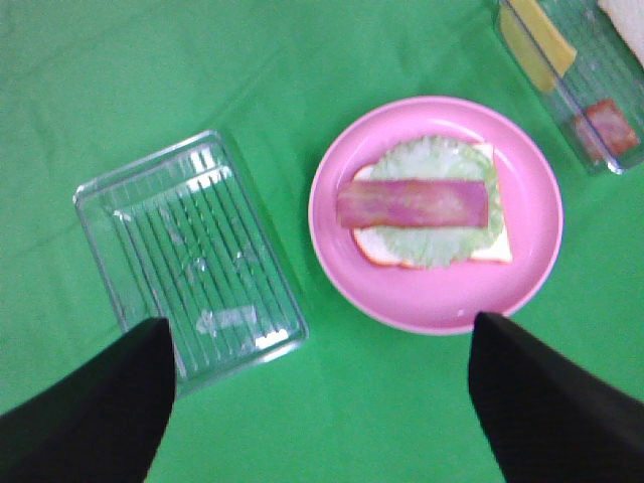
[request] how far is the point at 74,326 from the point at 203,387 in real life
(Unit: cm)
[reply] They're about 12.8cm apart.
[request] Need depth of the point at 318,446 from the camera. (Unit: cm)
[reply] The camera is 42.0cm from the point at 318,446.
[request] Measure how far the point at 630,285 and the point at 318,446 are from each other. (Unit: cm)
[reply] 30.1cm
